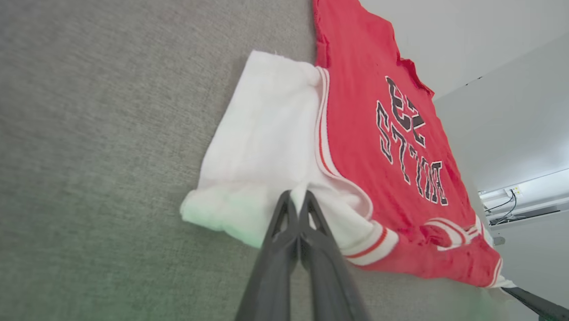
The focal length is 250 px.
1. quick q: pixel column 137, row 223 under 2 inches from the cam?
Nope.
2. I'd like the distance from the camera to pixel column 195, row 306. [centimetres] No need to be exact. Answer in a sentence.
The estimated depth of pixel column 195, row 306 from the camera is 11 centimetres.
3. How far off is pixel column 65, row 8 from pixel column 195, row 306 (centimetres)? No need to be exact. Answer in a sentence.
The 3D distance between pixel column 195, row 306 and pixel column 65, row 8 comes to 14 centimetres.
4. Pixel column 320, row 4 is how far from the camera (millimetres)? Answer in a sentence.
From where the picture was taken, pixel column 320, row 4 is about 241 millimetres away.
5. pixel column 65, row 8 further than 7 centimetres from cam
Yep.
